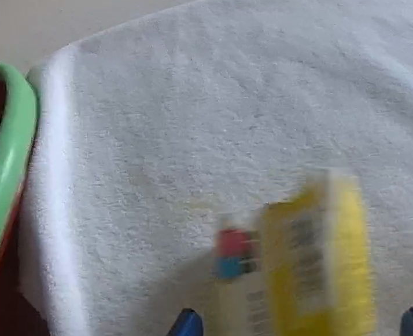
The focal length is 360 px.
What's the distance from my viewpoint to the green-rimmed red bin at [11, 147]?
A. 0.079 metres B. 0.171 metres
B
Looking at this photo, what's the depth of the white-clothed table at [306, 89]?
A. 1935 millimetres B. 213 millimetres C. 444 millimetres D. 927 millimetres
B
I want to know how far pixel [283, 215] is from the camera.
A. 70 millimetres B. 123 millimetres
B
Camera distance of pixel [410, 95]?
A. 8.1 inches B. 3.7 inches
A
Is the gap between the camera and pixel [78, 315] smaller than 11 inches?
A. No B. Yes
B
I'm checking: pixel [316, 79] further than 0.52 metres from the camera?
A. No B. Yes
A
